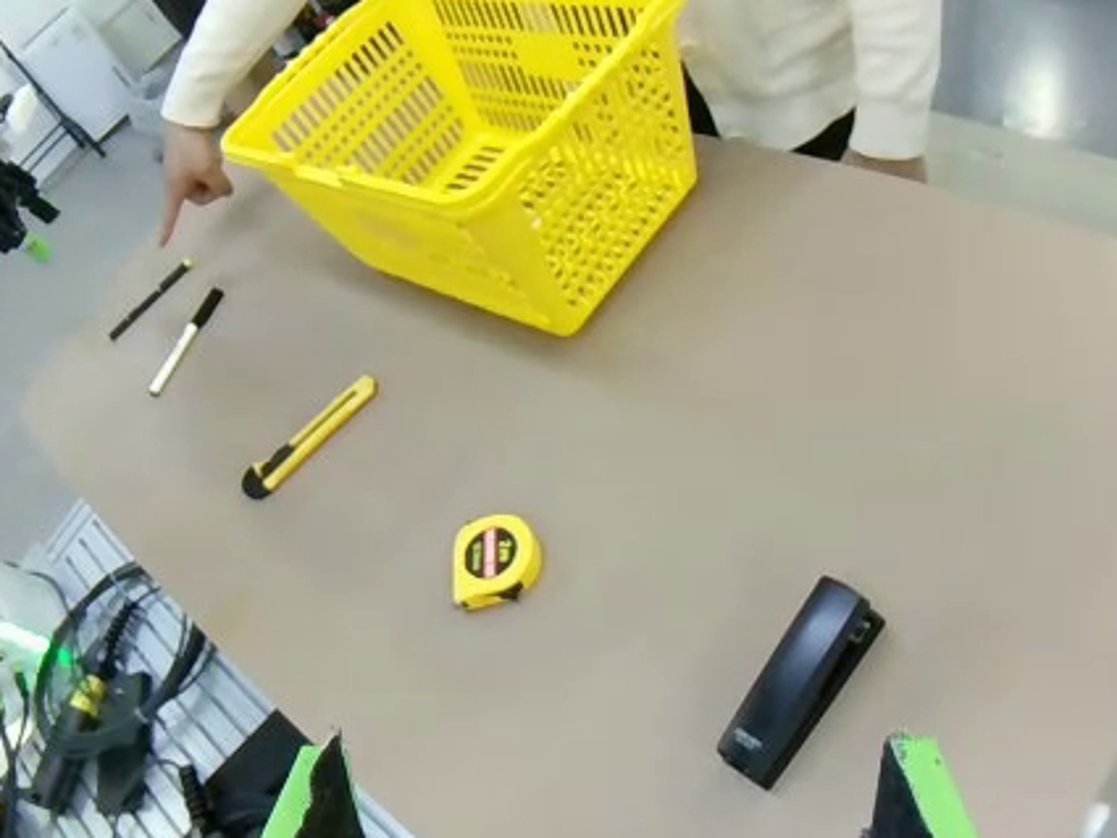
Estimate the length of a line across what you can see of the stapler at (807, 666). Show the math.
Actual size ≈ 11.5 cm
Edge pixels: (736, 771), (858, 594)
Size in the image = √((858 - 736)² + (771 - 594)²) = 215 px
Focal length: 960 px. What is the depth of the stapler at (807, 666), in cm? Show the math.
Distance from the camera = focal length × actual size / size in the image = 960 × 11.5 / 215 = 51.3 cm
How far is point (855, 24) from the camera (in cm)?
71.9
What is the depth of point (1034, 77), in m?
2.001
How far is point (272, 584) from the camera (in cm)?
71.9
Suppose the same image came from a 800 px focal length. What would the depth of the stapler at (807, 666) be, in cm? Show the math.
Distance from the camera = focal length × actual size / size in the image = 800 × 11.5 / 215 = 42.8 cm
